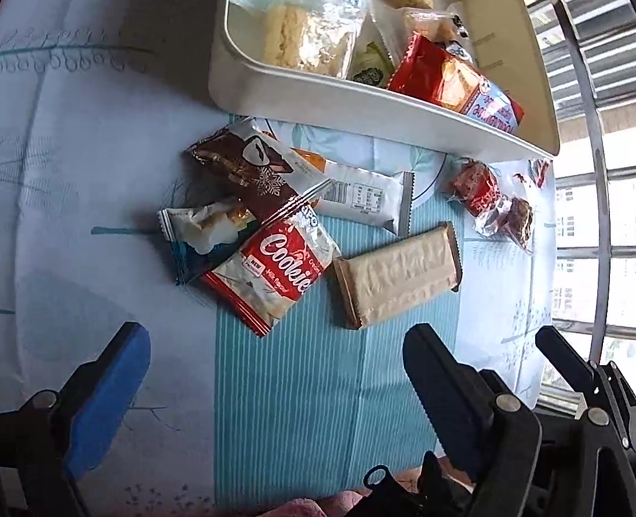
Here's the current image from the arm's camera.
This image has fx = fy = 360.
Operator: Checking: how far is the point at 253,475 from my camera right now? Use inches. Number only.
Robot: 9.7
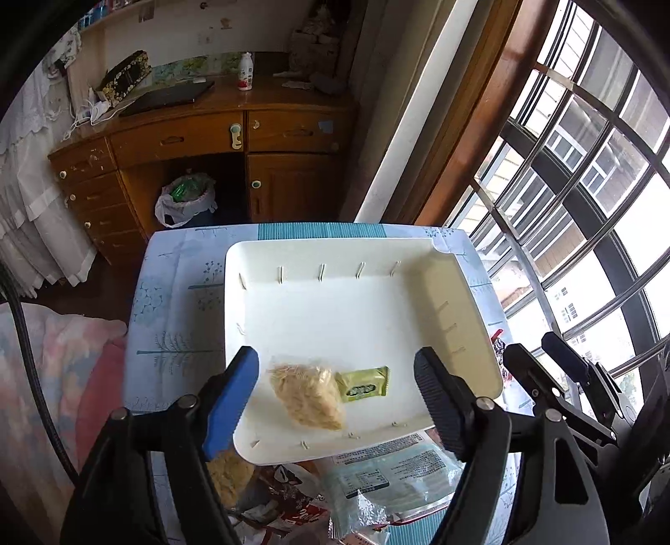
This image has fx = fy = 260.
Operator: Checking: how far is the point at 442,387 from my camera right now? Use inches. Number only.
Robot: 3.2
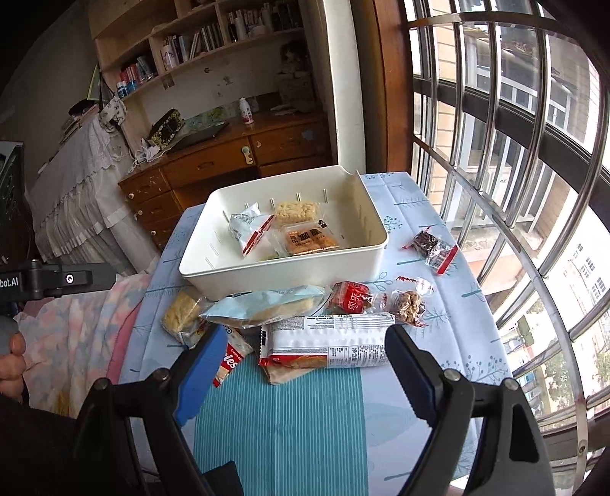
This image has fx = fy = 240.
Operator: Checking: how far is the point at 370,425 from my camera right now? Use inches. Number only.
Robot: 8.5
